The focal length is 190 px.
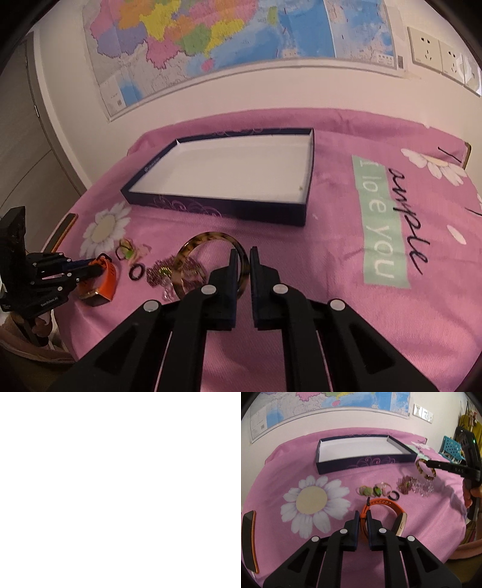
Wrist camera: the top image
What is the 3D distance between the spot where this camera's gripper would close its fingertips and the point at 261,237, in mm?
57

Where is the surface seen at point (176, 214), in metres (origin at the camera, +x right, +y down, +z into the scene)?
(-0.089, 0.008, 0.239)

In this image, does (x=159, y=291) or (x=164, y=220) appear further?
(x=164, y=220)

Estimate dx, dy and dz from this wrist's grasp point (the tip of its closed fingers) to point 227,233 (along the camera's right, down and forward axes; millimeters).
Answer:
(-16, -10, 67)

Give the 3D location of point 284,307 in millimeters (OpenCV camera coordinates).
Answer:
(17, 40, 66)

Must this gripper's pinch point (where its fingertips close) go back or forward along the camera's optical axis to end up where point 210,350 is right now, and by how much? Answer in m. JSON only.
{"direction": "back", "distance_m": 0.018}

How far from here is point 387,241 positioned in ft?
0.452

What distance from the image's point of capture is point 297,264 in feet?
0.501

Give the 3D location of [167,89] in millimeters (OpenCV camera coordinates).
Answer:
(-203, -328, 400)

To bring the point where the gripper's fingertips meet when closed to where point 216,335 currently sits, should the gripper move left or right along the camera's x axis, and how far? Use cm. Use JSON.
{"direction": "left", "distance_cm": 2.2}

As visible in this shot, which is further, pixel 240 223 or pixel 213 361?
pixel 240 223

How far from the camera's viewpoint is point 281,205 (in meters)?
0.168

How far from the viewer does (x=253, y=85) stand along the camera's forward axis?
1.114 ft

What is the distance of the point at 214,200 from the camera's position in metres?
0.197

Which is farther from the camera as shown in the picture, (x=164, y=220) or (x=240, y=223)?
(x=164, y=220)

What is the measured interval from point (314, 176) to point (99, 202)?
1.449ft

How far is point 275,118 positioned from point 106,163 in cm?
90.0

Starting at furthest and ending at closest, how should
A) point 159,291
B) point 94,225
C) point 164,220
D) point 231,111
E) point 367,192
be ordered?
1. point 231,111
2. point 94,225
3. point 164,220
4. point 367,192
5. point 159,291

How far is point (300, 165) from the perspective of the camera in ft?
0.844

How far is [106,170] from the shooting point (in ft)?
2.692

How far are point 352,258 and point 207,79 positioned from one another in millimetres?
451

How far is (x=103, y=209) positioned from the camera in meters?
0.311

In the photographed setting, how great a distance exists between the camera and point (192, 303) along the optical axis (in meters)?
0.064

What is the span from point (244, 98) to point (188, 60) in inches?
6.95

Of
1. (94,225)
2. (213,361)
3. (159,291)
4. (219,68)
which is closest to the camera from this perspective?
(213,361)

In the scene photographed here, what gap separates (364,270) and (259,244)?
103 millimetres

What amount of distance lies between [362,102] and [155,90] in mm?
532
